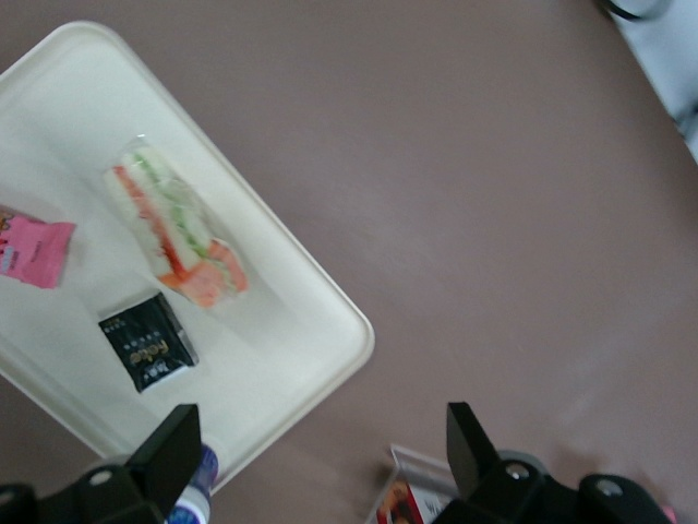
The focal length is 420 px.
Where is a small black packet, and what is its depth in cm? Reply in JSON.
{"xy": [146, 335], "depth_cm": 35.5}
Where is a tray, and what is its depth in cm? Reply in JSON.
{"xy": [79, 97], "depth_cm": 34.4}
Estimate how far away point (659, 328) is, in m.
0.47
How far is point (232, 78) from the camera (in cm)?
36.1
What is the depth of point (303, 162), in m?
0.38
